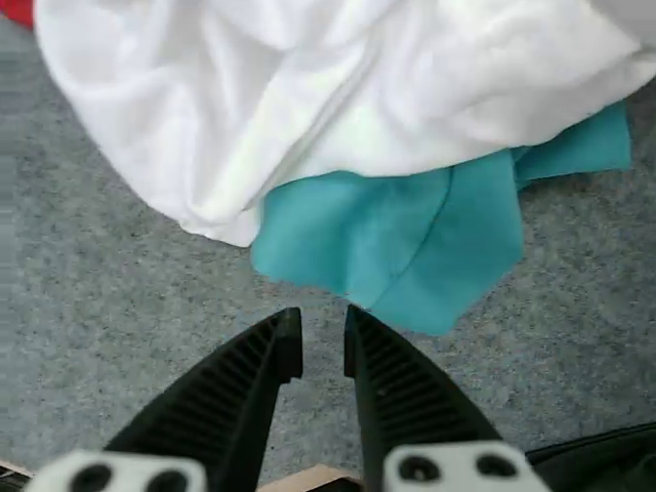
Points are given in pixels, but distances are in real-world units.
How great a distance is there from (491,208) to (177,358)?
0.535 ft

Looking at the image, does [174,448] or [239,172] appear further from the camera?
[239,172]

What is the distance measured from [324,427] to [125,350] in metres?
0.11

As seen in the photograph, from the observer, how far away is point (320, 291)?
213 millimetres

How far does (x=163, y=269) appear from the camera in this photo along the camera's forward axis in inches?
8.23

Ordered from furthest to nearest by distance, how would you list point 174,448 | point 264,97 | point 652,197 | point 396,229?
point 652,197, point 396,229, point 264,97, point 174,448

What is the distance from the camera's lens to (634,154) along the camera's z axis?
0.618ft

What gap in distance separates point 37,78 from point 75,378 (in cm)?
14.2

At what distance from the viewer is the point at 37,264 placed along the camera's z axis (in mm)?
209

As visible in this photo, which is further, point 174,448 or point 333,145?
point 333,145

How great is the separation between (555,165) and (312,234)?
8.9cm

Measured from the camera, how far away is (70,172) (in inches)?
7.57

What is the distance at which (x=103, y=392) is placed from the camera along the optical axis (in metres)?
0.24

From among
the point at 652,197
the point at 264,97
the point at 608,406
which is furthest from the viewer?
the point at 608,406

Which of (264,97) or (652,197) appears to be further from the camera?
(652,197)

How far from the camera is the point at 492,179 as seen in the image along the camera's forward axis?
132 mm

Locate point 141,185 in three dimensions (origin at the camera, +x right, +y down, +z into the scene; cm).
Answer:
(-5.6, -1.8, 14.9)

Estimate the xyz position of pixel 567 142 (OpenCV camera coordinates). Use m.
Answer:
(0.086, -0.034, 0.162)

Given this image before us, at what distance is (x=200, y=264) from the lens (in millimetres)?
208

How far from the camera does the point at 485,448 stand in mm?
76

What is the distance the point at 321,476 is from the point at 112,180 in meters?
0.18

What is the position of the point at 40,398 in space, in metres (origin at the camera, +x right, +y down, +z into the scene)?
(-0.140, 0.079, 0.237)
